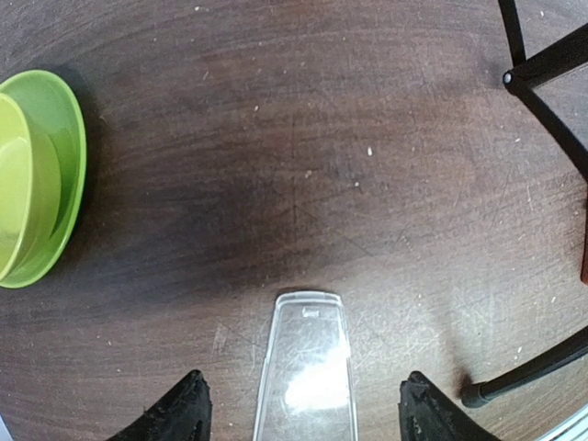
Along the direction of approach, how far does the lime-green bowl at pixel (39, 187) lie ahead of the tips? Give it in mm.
53
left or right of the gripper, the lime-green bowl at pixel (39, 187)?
left
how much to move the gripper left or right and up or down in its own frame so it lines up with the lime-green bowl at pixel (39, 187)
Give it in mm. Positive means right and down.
(-137, -57)
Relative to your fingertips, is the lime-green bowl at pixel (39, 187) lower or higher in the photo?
higher
